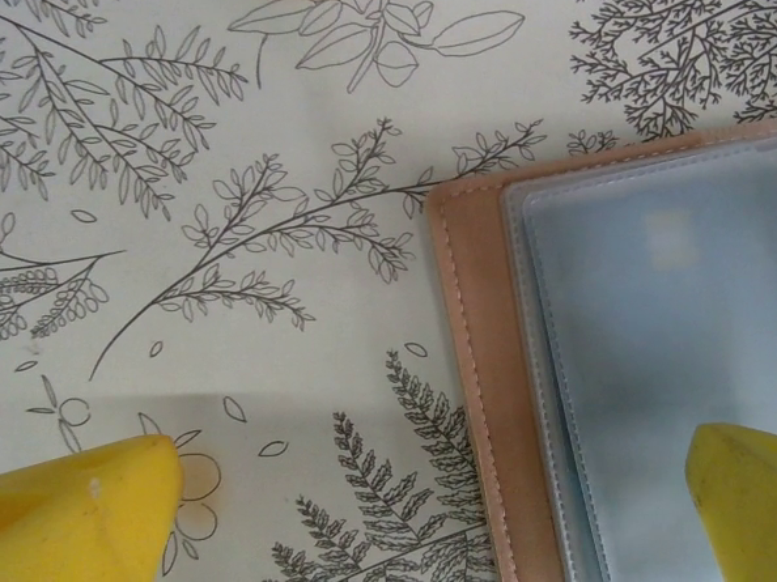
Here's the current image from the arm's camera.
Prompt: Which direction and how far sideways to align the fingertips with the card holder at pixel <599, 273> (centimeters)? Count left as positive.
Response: -3.7

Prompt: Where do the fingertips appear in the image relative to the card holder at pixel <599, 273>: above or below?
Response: below

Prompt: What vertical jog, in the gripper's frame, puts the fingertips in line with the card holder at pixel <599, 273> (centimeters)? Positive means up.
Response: 2.2

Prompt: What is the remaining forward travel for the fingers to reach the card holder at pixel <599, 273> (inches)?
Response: 1.2

